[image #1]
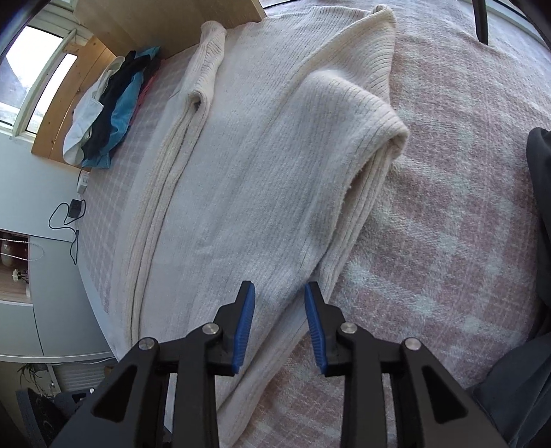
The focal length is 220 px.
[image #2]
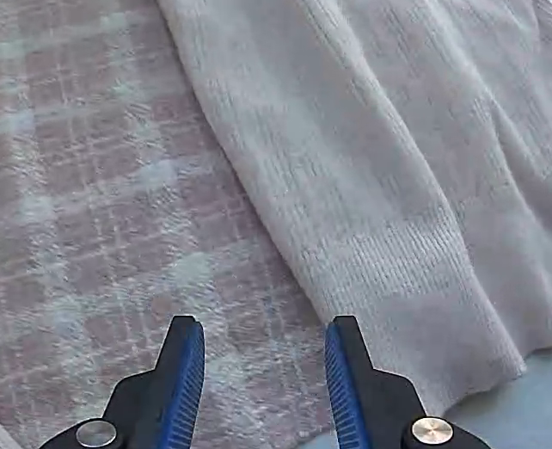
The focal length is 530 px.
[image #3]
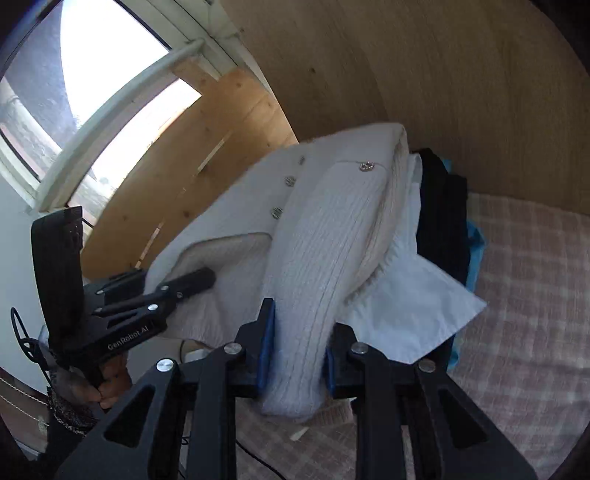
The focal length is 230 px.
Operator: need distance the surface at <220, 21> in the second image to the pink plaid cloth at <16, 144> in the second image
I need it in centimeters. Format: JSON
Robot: {"answer_cm": 9.6}
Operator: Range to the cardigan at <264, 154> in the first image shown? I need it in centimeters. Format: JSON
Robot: {"answer_cm": 16.2}
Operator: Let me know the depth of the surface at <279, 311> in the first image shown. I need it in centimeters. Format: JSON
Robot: {"answer_cm": 13.1}
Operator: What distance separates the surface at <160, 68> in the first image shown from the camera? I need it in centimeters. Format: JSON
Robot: {"answer_cm": 37.0}
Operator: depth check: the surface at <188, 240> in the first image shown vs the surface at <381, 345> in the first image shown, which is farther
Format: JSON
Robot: {"answer": "surface at <188, 240> in the first image shown"}
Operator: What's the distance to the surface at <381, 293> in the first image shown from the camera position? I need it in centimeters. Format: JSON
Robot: {"answer_cm": 11.9}
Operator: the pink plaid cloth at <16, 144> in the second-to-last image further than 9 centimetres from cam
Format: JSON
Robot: {"answer": true}
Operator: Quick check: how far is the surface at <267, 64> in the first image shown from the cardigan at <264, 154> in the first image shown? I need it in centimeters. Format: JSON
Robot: {"answer_cm": 12.4}
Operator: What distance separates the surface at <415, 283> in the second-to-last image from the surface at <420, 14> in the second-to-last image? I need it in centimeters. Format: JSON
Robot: {"answer_cm": 13.5}
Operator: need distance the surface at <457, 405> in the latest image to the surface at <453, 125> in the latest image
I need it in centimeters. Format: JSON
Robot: {"answer_cm": 27.3}
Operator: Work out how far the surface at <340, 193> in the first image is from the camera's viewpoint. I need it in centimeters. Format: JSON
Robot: {"answer_cm": 11.7}
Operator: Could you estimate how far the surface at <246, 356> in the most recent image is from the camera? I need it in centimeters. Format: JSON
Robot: {"answer_cm": 8.3}
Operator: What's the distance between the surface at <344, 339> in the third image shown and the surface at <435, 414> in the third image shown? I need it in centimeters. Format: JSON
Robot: {"answer_cm": 5.5}
